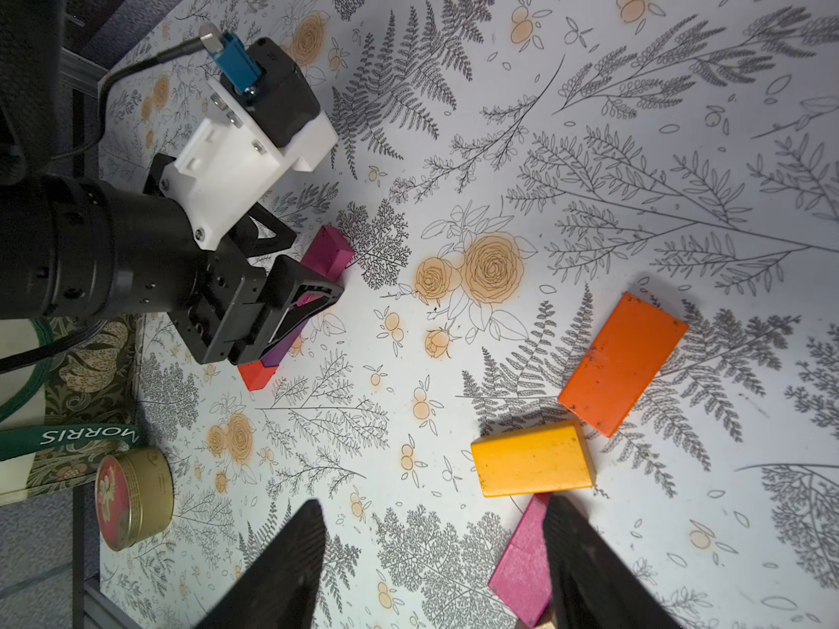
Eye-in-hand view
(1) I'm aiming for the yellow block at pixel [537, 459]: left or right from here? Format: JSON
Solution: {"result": "right"}
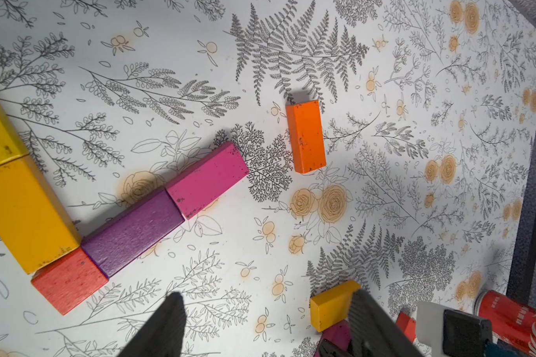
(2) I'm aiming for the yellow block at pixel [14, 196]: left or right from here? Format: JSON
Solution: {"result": "left"}
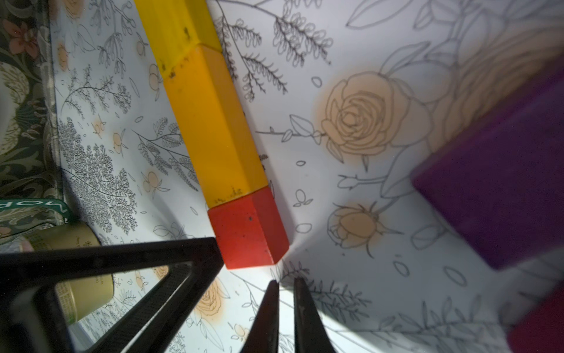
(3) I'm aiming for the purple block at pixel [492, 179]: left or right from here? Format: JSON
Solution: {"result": "right"}
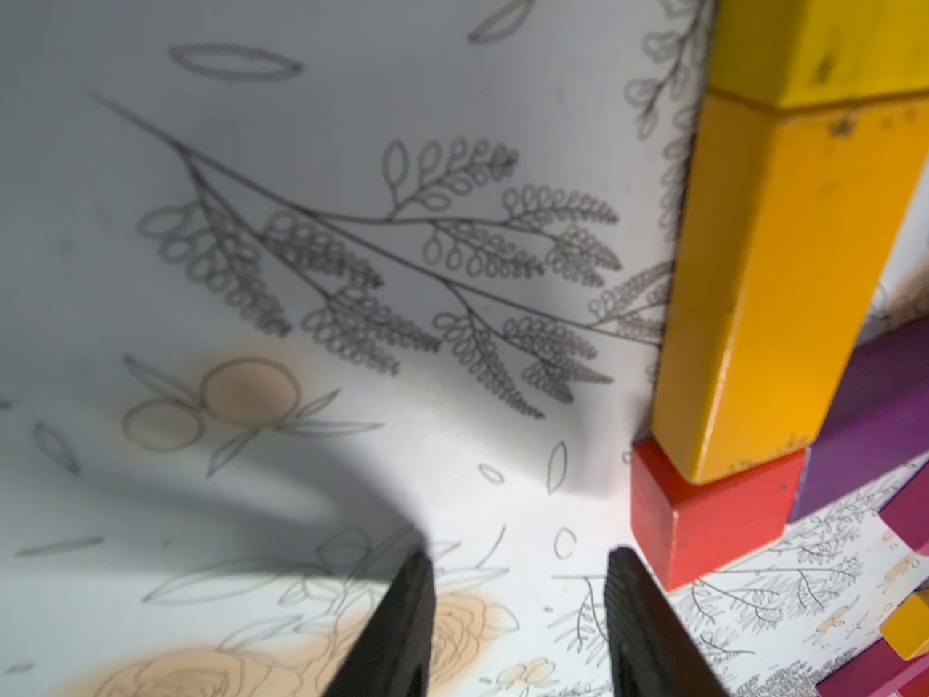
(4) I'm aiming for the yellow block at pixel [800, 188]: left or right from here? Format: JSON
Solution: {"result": "right"}
